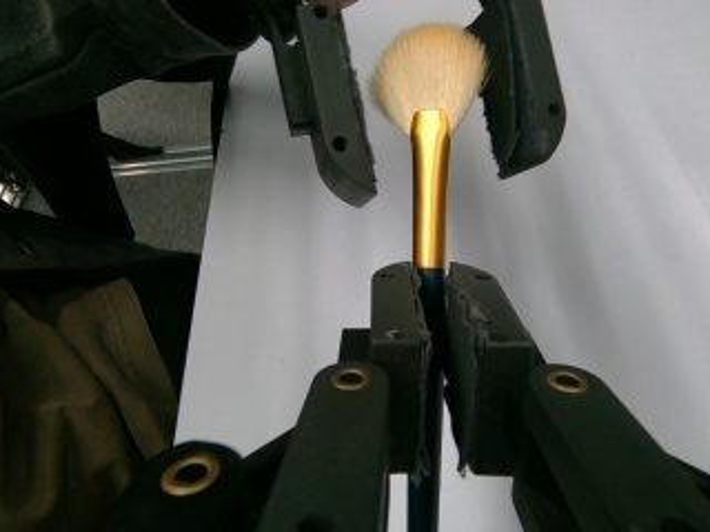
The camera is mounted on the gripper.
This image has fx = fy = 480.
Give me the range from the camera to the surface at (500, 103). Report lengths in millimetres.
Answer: 123 mm.
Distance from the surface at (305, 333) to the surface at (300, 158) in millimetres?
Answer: 115 mm.
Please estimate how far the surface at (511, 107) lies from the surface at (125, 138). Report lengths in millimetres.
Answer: 1352 mm.
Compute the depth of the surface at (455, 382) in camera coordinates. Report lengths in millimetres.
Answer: 78 mm.
